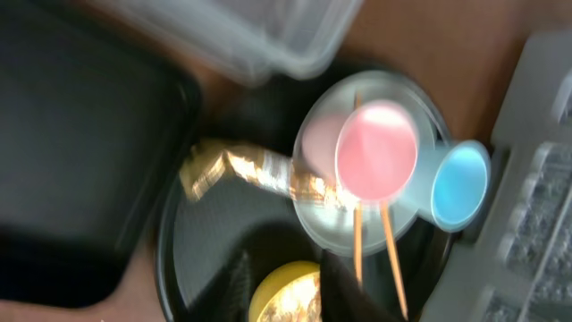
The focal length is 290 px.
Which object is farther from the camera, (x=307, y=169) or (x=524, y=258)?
(x=524, y=258)

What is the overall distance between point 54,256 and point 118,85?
142 mm

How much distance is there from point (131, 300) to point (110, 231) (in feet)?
0.22

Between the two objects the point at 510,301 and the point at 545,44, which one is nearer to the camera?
the point at 510,301

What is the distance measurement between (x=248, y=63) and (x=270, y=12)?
0.05 meters

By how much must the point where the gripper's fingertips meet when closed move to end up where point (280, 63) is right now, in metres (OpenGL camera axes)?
(-0.003, 0.090, -0.073)

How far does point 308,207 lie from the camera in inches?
12.12

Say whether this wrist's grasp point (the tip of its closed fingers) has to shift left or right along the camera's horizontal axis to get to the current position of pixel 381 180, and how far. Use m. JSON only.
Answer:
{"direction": "right", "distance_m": 0.078}

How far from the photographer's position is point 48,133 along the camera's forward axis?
209mm

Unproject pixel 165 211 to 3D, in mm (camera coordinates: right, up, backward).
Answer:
(-100, -41, -238)

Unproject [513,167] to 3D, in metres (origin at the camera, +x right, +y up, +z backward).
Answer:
(0.300, -0.008, -0.380)

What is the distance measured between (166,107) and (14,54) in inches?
3.94

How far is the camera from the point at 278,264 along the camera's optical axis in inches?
12.02

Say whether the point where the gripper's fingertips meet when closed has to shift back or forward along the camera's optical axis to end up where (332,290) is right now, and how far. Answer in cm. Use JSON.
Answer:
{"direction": "back", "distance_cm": 2.4}

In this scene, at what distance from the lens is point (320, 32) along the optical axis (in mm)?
182

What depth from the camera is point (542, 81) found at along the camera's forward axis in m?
0.38

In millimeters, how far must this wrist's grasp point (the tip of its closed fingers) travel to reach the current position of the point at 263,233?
202

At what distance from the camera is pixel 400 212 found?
350 millimetres

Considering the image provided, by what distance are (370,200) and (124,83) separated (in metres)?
0.21

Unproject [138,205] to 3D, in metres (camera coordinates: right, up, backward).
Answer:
(-0.124, -0.036, -0.242)

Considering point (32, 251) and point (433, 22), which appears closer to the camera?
point (32, 251)

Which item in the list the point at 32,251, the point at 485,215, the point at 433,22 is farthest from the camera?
the point at 485,215

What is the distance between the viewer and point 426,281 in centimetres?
39.4

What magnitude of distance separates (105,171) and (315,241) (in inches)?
8.40

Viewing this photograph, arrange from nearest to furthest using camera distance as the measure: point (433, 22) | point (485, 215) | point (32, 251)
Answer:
point (32, 251), point (433, 22), point (485, 215)

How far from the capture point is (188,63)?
0.789ft

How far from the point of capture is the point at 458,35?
1.190 ft
